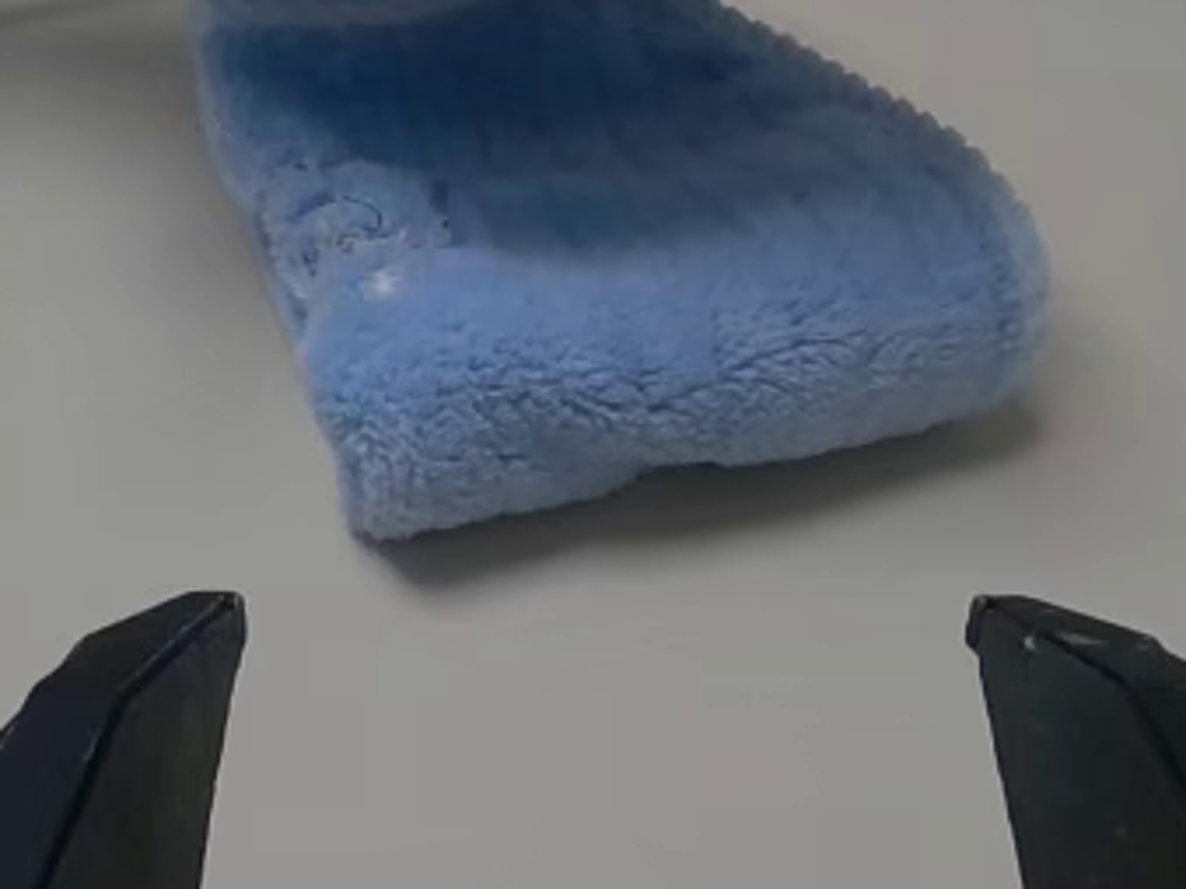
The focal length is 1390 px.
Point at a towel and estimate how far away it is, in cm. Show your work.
Position in the image: (617, 176)
Edge pixels: (208, 115), (928, 115)
Size in pixels = 928 - 208 = 720 px
True size ≈ 12.6 cm
Depth = focal length * true size / size in pixels = 1390 * 12.6 / 720 = 24.3 cm
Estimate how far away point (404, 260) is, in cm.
20.6
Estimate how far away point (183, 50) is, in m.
0.33
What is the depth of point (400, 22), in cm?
25.9
